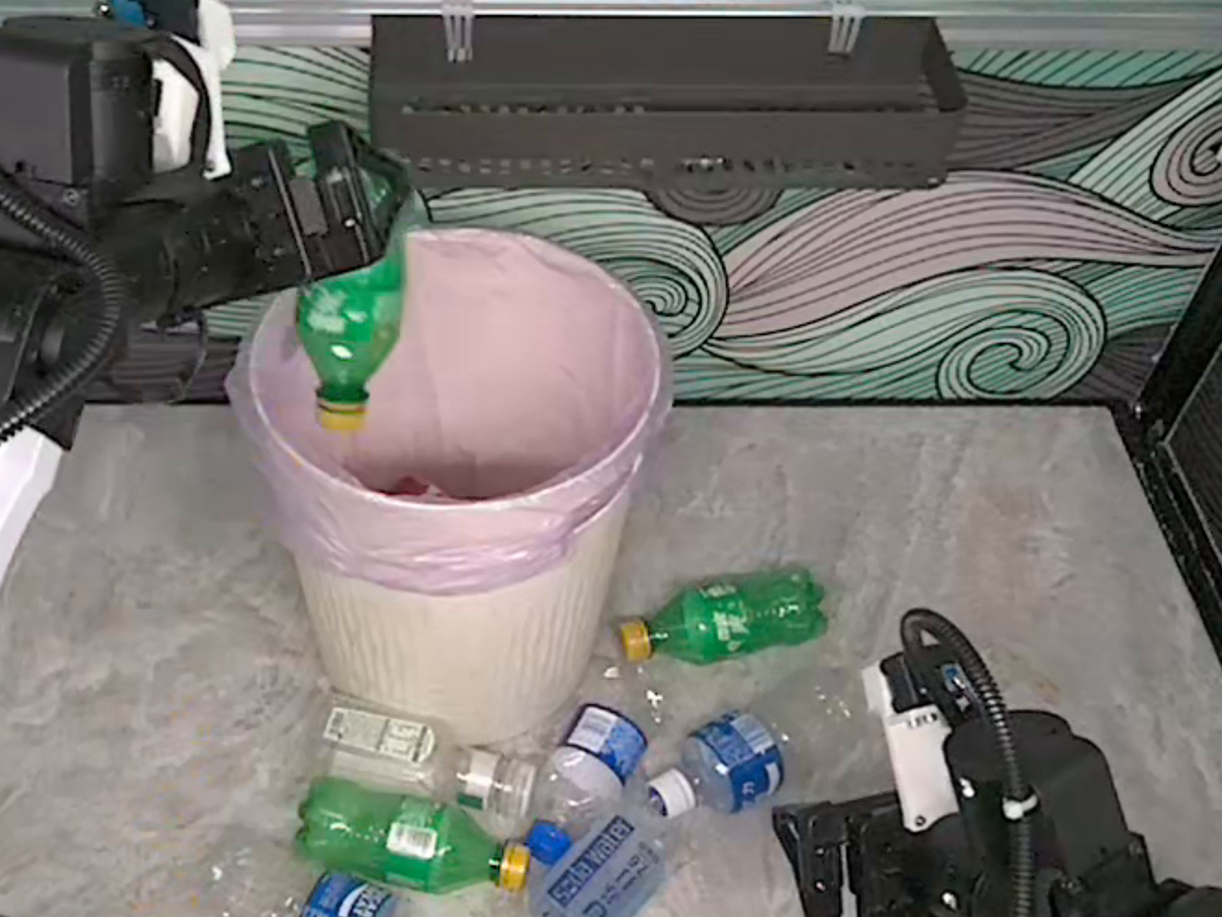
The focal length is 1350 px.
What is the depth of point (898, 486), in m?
1.180
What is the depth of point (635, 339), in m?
0.886
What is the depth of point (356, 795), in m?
0.935
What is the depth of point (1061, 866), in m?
0.586
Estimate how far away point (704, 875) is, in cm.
94.6
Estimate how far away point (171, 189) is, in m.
0.587
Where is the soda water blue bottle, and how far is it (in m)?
(604, 880), 0.881 m
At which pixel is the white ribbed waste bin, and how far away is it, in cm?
(497, 658), 91.2 cm
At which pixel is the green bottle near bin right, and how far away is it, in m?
(778, 610), 1.027 m
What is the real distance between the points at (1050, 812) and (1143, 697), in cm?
53.5
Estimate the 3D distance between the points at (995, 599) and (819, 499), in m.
0.167
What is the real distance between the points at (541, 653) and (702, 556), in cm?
25.4
